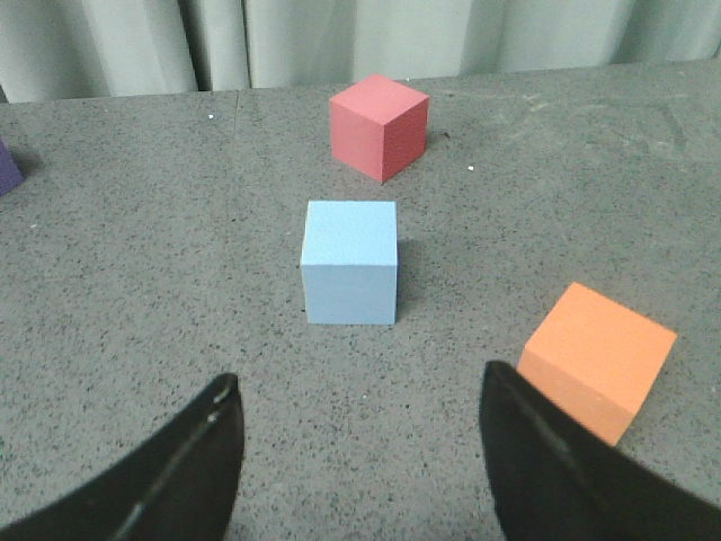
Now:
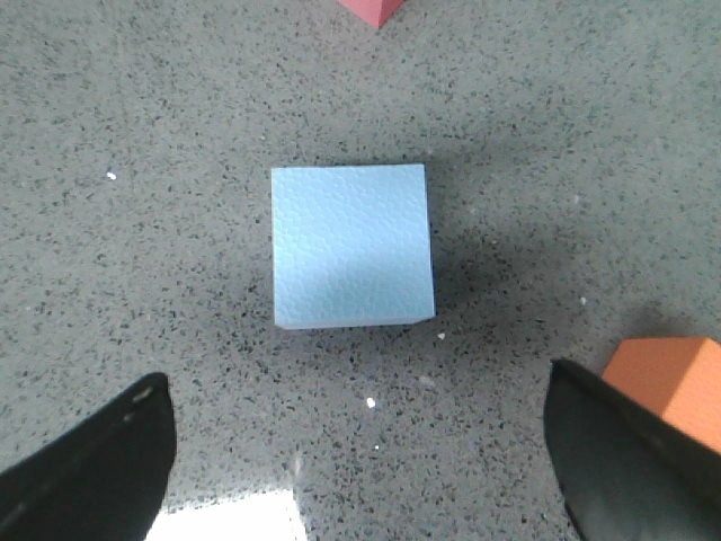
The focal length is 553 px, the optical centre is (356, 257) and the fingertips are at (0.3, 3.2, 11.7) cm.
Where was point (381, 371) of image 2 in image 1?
[371, 351]
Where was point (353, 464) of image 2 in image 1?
[345, 407]
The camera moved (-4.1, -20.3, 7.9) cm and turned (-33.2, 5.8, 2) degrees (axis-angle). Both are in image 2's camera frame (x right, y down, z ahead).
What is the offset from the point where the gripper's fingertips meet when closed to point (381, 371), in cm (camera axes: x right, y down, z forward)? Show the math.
Same point in image 1: (371, 351)
Lens distortion: small
With the camera's turn undone = (371, 351) rotated by (33.2, -5.8, -2) degrees = (310, 16)
Shift in y = 16 - 371 = -355 px
Pixels from centre = 16 - 257 = -241 px
Depth = (focal length × move down - pixels from centre × move ahead) / shift = (553 × (-20.3) - (-241) × 7.9) / (-355) = (-11225.9 - (-1903.9)) / (-355) = -9322 / (-355) = 26.3 cm
Right of the camera = (x - centre x) × depth / focal length = (381 - 356) × 26.3 / 553 = 1.2 cm
Down from the camera = (y - centre y) × depth / focal length = (371 - 257) × 26.3 / 553 = 5.4 cm
From the fingertips = (right, down, depth) - fingertips = (1.2, 5.4, 26.3) - (0.3, 3.2, 11.7) = (0.9, 2.2, 14.6) cm
Between the fingers? no
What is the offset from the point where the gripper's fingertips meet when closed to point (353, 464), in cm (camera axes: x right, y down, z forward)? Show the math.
Same point in image 1: (345, 407)
Lens distortion: small
With the camera's turn undone = (345, 407) rotated by (33.2, -5.8, -2) degrees = (286, 78)
Shift in y = 78 - 464 = -386 px
Pixels from centre = 78 - 257 = -179 px
Depth = (focal length × move down - pixels from centre × move ahead) / shift = (553 × (-20.3) - (-179) × 7.9) / (-386) = (-11225.9 - (-1414.1)) / (-386) = -9811.8 / (-386) = 25.4 cm
Right of the camera = (x - centre x) × depth / focal length = (353 - 356) × 25.4 / 553 = -0.1 cm
Down from the camera = (y - centre y) × depth / focal length = (464 - 257) × 25.4 / 553 = 9.5 cm
From the fingertips = (right, down, depth) - fingertips = (-0.1, 9.5, 25.4) - (0.3, 3.2, 11.7) = (-0.4, 6.3, 13.7) cm
Between the fingers? no
